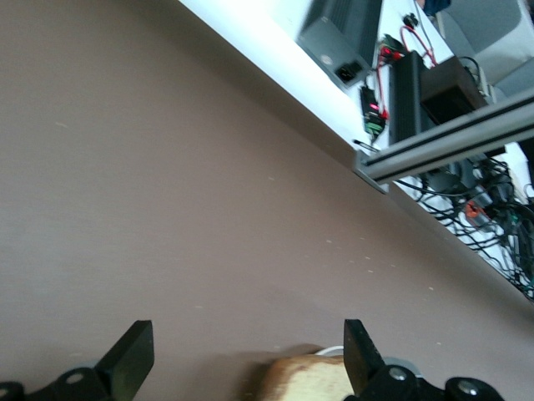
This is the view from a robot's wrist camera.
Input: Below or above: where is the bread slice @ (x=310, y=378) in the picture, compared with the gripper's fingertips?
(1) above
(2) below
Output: (2) below
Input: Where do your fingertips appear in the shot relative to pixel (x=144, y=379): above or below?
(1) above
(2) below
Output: (1) above
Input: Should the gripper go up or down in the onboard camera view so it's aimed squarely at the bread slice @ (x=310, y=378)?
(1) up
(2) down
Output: (2) down
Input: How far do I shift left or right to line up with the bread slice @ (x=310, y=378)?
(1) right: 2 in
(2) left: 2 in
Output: (1) right: 2 in
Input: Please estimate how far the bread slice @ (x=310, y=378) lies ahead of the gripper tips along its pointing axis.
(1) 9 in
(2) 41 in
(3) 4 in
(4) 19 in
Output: (3) 4 in
